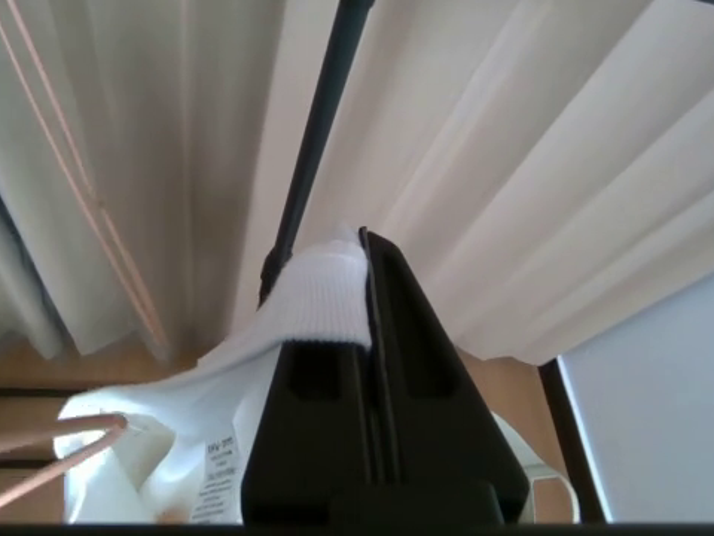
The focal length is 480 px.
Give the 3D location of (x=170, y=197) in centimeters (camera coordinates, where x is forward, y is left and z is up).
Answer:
(74.4, 30.0, 11.4)

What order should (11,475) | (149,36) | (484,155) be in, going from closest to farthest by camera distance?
(149,36) → (484,155) → (11,475)

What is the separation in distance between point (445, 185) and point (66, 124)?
540 mm

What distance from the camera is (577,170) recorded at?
2.404ft

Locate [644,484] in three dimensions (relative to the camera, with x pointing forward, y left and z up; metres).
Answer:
(1.150, -0.663, -0.501)

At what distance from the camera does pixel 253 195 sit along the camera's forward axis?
2.401ft

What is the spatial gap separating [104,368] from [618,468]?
50.67 inches

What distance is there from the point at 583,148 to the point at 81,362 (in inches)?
45.62

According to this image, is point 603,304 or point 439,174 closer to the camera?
point 439,174

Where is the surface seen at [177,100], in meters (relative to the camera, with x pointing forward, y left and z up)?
(0.575, 0.223, 0.208)

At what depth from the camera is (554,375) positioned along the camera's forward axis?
1.42 meters

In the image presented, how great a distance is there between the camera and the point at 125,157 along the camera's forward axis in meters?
0.67

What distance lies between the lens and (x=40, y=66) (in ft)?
1.71

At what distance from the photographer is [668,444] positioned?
110.8 cm

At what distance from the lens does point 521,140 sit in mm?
673

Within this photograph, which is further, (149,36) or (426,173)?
(426,173)

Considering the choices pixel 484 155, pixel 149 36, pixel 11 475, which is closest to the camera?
pixel 149 36

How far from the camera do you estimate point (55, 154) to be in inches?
25.36

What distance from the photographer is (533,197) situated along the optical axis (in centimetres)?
78.0

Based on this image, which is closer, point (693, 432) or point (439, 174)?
point (439, 174)

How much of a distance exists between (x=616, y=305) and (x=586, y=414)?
0.39 m

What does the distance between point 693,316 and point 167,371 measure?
122.7cm

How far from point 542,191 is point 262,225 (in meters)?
0.45
